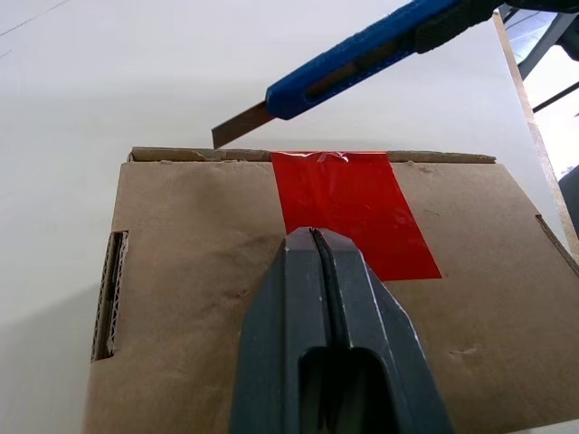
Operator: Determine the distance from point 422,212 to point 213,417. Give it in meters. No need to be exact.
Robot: 0.09 m
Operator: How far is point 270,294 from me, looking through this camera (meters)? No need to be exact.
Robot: 0.08 m
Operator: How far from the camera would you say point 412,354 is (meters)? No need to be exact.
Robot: 0.06 m
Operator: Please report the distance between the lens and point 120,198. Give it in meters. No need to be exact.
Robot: 0.11 m
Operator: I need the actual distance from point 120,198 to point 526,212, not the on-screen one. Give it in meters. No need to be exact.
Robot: 0.14 m
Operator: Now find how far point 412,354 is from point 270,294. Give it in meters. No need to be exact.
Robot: 0.03 m
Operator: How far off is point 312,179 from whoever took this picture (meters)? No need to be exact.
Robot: 0.12 m
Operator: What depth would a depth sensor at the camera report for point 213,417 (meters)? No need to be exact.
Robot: 0.07 m
